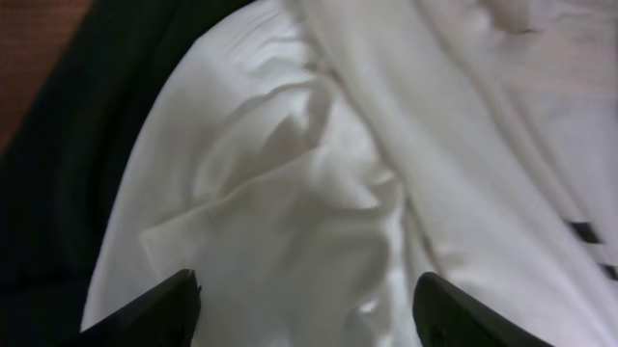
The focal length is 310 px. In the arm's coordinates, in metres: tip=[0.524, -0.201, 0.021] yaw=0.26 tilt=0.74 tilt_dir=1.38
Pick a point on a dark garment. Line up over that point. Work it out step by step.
Dark garment: at (63, 163)
Where the gripper would land: (286, 280)
Error right in the picture ≈ -0.074 m
Error up in the picture ≈ 0.037 m
Picture right, in the arm's axes = (cos(yaw), sin(yaw)) = (cos(0.26), sin(0.26)) = (0.966, 0.257)
Picture up, in the arm's axes = (-sin(yaw), cos(yaw)) = (-0.257, 0.966)
Move = error right * picture right + error up * picture up = -0.074 * (0.966, 0.257) + 0.037 * (-0.257, 0.966) = (-0.081, 0.017) m
Target = tip + move = (0.524, -0.201) + (-0.081, 0.017) = (0.443, -0.184) m
Distance to move = sqrt((-0.081)^2 + 0.017^2) = 0.083 m
Lined up before the move (within 0.02 m)? 0.083 >= 0.02, so no
